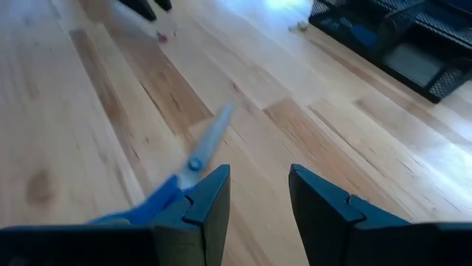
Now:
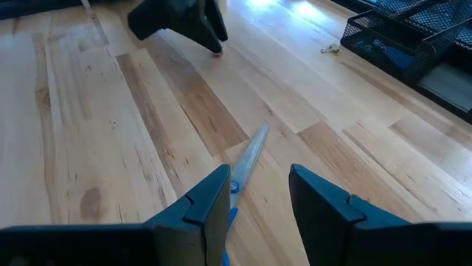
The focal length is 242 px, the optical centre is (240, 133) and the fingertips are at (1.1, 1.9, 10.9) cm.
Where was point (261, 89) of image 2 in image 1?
[227, 66]
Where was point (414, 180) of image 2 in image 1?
[375, 152]
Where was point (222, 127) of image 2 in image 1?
[185, 105]
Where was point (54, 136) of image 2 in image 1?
out of view
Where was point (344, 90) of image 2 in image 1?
[311, 67]
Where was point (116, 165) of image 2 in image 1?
[68, 147]
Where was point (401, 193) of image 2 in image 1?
[362, 164]
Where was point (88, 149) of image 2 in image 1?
[35, 130]
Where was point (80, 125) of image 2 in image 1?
[25, 104]
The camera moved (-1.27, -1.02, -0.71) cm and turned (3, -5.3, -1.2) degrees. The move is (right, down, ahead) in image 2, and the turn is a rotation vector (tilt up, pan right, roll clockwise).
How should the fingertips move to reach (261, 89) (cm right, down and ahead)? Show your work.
In image 1: (227, 66)
Lens distortion: small
Without the rotation = (227, 66) rotated by (-3, 5.3, 1.2) degrees = (251, 79)
Disparity in x = 251 − 261 = -10 px
Pixels from centre = 251 − 240 = 11 px
Depth = (focal length × move right − pixels from centre × move ahead) / disparity = (242 × (-1.27) − 11 × (-0.71)) / (-10) = (-307.34 − (-7.81)) / (-10) = -299.53 / (-10) = 30.0 cm
Right of the camera = (x − centre x) × depth / focal length = (261 − 240) × 30.0 / 242 = 2.6 cm
Down from the camera = (y − centre y) × depth / focal length = (89 − 133) × 30.0 / 242 = -5.5 cm
From the fingertips = (right, down, depth) − fingertips = (2.6, -5.5, 30.0) − (1.1, 1.9, 10.9) = (1.5, -7.4, 19.1) cm
Would the fingertips close on that exact spot? no
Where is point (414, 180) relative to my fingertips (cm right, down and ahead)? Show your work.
In image 1: (375, 152)
Lens distortion: small
Without the rotation = (375, 152) rotated by (-3, 5.3, 1.2) degrees = (406, 170)
Disparity in y = 170 − 180 = -10 px
Pixels from centre = 170 − 133 = 37 px
Depth = (focal length × move down − pixels from centre × move ahead) / disparity = (242 × (-1.02) − 37 × (-0.71)) / (-10) = (-246.84 − (-26.27)) / (-10) = -220.57 / (-10) = 22.1 cm
Right of the camera ≈ 16.1 cm
Down from the camera ≈ 4.3 cm
From the fingertips = (right, down, depth) − fingertips = (16.1, 4.3, 22.1) − (1.1, 1.9, 10.9) = (15.0, 2.4, 11.2) cm
Would the fingertips close on that exact spot? no
